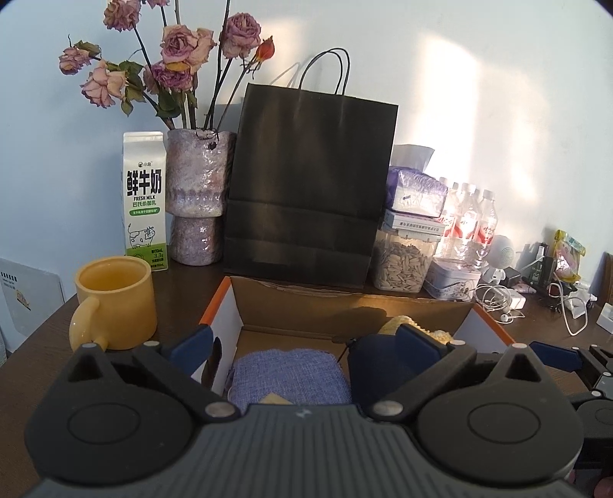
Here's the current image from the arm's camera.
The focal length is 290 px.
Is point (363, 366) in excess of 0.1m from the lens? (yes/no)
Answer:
Yes.
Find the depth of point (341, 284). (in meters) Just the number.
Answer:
0.508
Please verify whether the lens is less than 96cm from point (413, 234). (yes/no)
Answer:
Yes.
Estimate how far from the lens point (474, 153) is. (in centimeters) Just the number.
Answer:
54.2
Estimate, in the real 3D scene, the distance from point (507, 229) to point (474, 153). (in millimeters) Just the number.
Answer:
230
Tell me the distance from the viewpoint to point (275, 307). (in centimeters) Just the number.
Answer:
33.4
